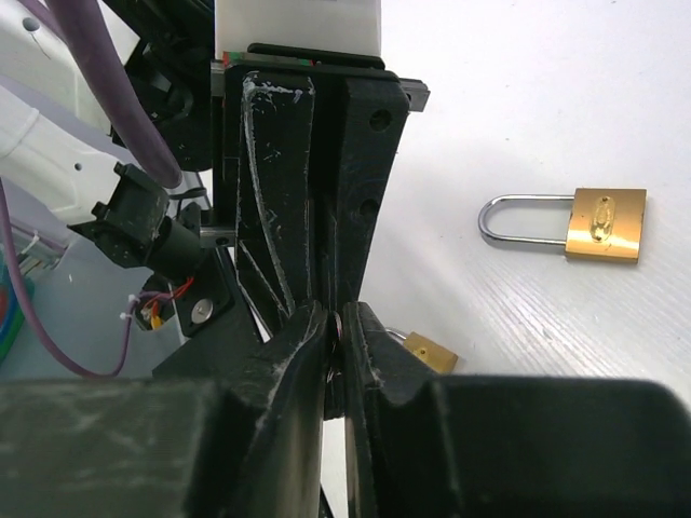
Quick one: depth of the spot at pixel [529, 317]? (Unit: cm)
30.5 cm
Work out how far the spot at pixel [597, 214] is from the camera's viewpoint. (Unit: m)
0.301 m
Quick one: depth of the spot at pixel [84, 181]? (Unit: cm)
37.3 cm
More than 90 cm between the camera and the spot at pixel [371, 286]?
nope
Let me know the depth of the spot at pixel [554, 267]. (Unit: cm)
31.4 cm
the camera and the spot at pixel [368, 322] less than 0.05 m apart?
nope
